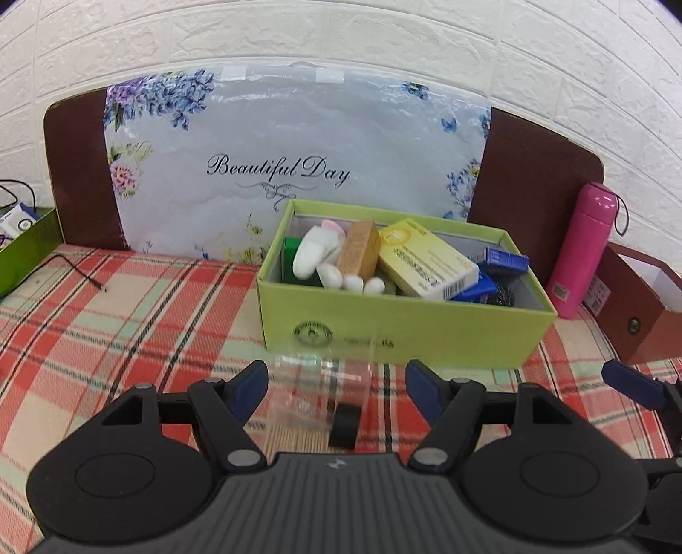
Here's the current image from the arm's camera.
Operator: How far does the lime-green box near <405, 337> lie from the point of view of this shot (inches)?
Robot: 10.9
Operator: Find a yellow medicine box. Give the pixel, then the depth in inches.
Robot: <426, 264>, 11.4 in
